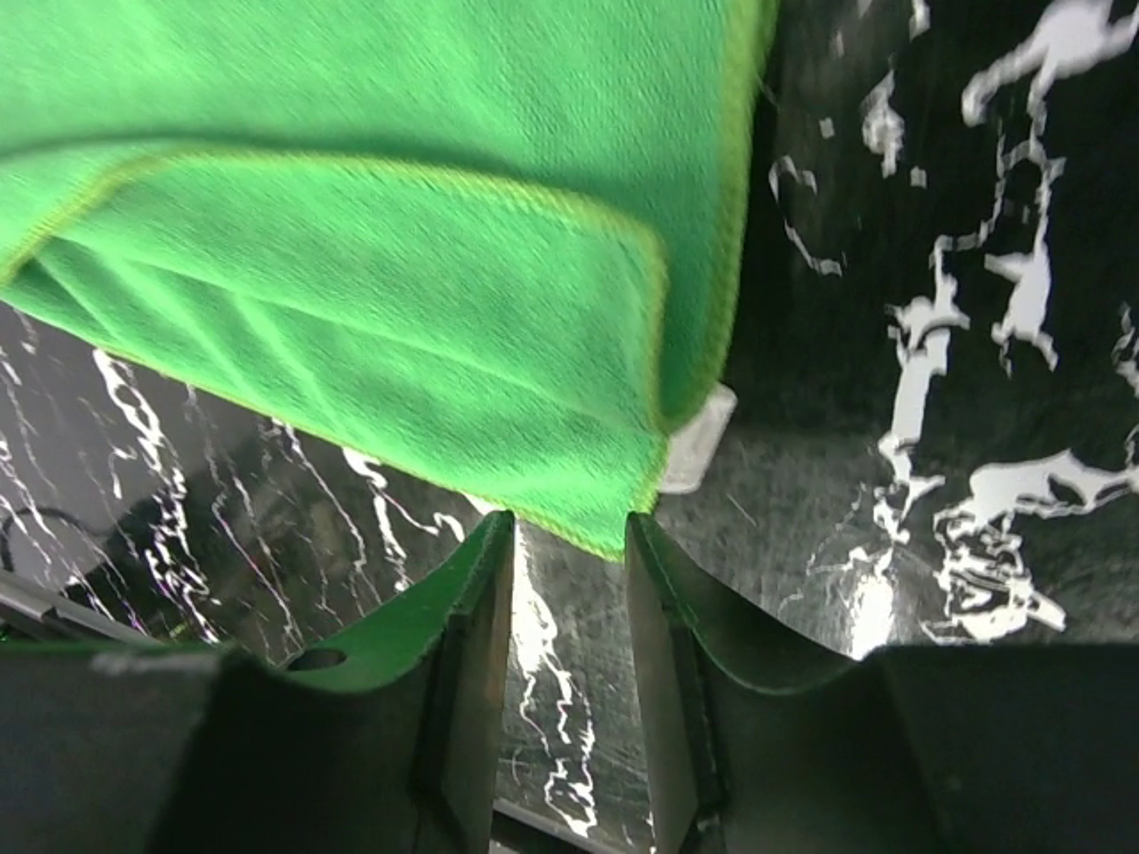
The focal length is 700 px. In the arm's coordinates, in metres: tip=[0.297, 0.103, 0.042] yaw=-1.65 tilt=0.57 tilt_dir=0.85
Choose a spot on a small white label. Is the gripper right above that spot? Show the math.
Small white label: pixel (694, 445)
Going straight down, the gripper lands at: (621, 461)
Error right in the picture ≈ 0.016 m
Error up in the picture ≈ 0.005 m
Picture right, in the arm's axes = (cos(yaw), sin(yaw)) = (cos(-1.65), sin(-1.65)) = (-0.079, -0.997)
Picture up, in the arm's axes = (-sin(yaw), cos(yaw)) = (0.997, -0.079)
Move = error right × picture right + error up × picture up = 0.016 × (-0.079, -0.997) + 0.005 × (0.997, -0.079) = (0.004, -0.016) m
Target = tip + move = (0.297, 0.103) + (0.004, -0.016) = (0.301, 0.087) m
Length of the move = √(0.004² + (-0.016)²) = 0.016 m
Lined up (within 0.02 m)? 0.016 < 0.02, so yes
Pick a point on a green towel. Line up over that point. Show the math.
Green towel: pixel (433, 232)
Going straight down, the gripper lands at: (621, 461)
Error right in the picture ≈ -0.044 m
Error up in the picture ≈ 0.052 m
Picture right, in the arm's axes = (cos(yaw), sin(yaw)) = (cos(-1.65), sin(-1.65)) = (-0.079, -0.997)
Picture up, in the arm's axes = (-sin(yaw), cos(yaw)) = (0.997, -0.079)
Move = error right × picture right + error up × picture up = -0.044 × (-0.079, -0.997) + 0.052 × (0.997, -0.079) = (0.055, 0.040) m
Target = tip + move = (0.297, 0.103) + (0.055, 0.040) = (0.352, 0.143) m
Length of the move = √(0.055² + 0.040²) = 0.068 m
Already lined up (within 0.02 m)? 0.068 ≥ 0.02, so no
